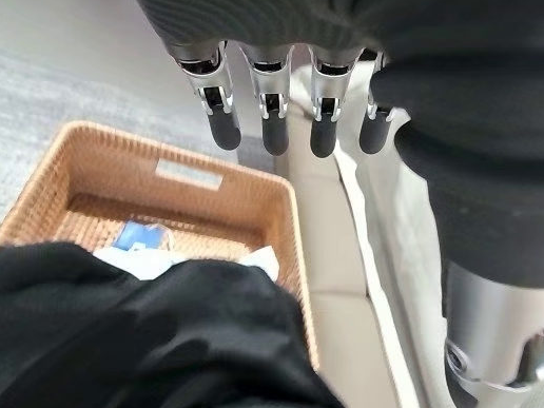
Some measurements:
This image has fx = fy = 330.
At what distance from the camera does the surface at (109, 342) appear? ~19.5 cm.
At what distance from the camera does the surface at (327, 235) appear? ~42.4 cm.
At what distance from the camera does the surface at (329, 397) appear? ~22.5 cm.
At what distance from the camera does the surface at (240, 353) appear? ~20.9 cm.
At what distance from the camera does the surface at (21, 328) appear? ~18.7 cm.
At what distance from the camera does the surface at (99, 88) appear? ~78.4 cm.
